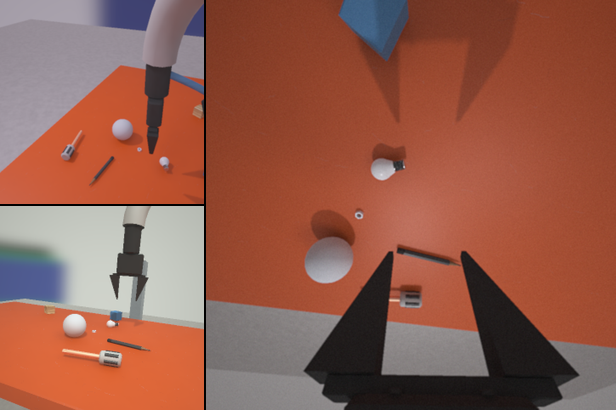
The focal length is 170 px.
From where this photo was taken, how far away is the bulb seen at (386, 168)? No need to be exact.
~18 cm
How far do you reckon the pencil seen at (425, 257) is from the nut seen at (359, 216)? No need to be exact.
~12 cm
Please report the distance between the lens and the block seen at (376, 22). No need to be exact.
~11 cm
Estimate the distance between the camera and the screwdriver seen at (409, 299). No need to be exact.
~31 cm
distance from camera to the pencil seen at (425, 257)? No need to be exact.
~27 cm
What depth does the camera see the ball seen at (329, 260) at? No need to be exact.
~21 cm
